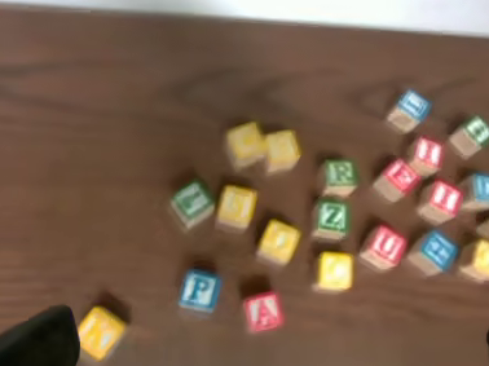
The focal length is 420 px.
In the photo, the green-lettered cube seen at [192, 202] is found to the left of the gripper.
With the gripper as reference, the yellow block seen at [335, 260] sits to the right.
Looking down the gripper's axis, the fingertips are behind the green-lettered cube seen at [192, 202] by twenty-seven centimetres.
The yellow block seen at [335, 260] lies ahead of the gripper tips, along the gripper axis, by twenty-five centimetres.
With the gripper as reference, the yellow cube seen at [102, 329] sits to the left.
